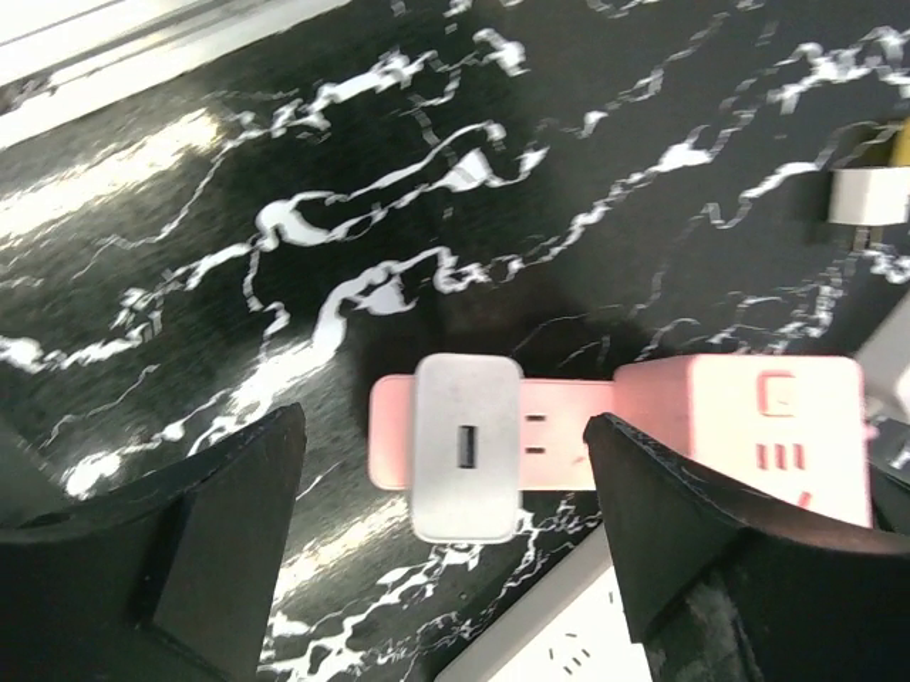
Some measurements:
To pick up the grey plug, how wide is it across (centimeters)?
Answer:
3.3 cm
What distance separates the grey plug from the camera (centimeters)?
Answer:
17.1 cm
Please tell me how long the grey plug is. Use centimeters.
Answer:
5.7 cm
